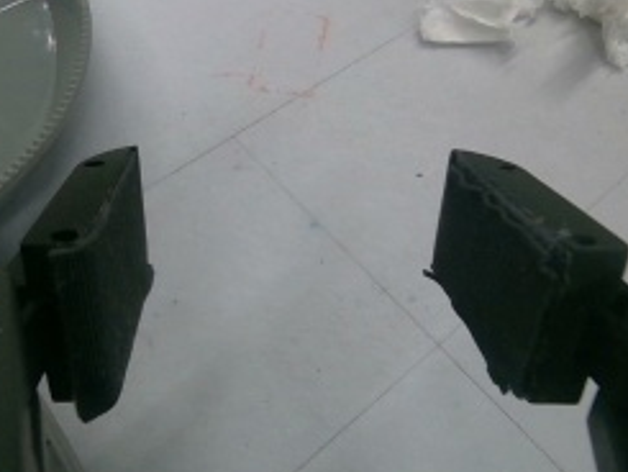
Input: When you look at this picture and think about how far things are from the camera, which would you say is nearer, the spot at pixel (478, 75) or the spot at pixel (80, 229)?
Output: spot at pixel (80, 229)
Input: When you look at this picture and think about how far things are from the camera, which would you say is nearer, the spot at pixel (190, 450) or the spot at pixel (498, 298)?
Output: spot at pixel (498, 298)
Input: When you look at this picture and think about how far things are from the camera, which would you say is nearer, the spot at pixel (219, 337) or the spot at pixel (272, 52)?
Output: spot at pixel (219, 337)
Input: Tell me how far into the scene the spot at pixel (83, 439) sits, measured from the camera. Answer in m. Number only.
Output: 0.134
Input: Could you work out the distance between the spot at pixel (498, 298) and the spot at pixel (272, 52) in m? Number only.
Output: 0.145
